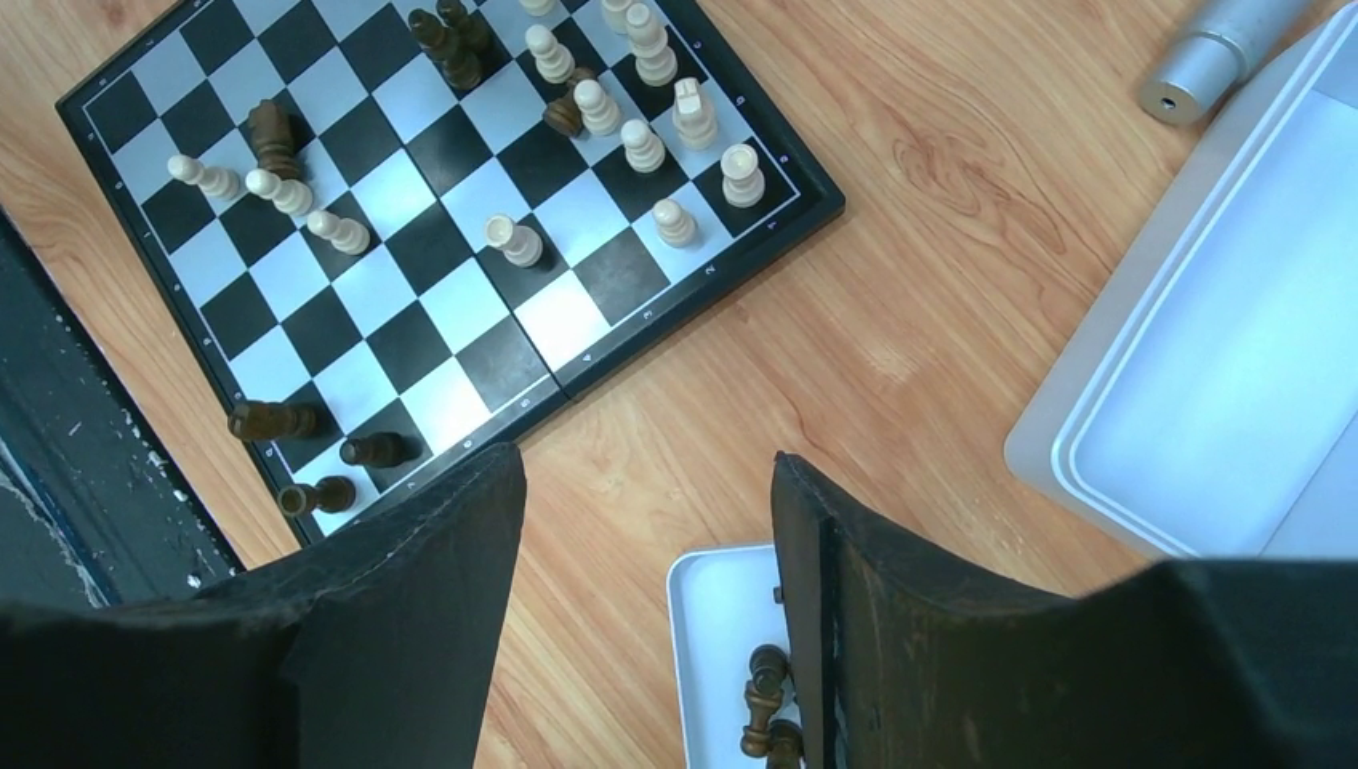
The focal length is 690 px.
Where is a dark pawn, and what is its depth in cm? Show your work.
Pixel: (327, 497)
Edges: (277, 500), (355, 491)
Apparent span = √((355 − 277)² + (500 − 491)²) = 79 px
True span ≈ 3.2 cm
Distance = focal length × true span / apparent span = 690 × 3.2 / 79 = 27.9 cm
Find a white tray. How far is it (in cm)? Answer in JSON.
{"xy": [727, 620], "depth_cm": 29.3}
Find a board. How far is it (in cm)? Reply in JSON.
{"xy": [436, 343], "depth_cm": 30.4}
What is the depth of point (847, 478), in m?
0.288
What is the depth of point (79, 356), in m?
0.354
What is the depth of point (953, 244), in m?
0.287
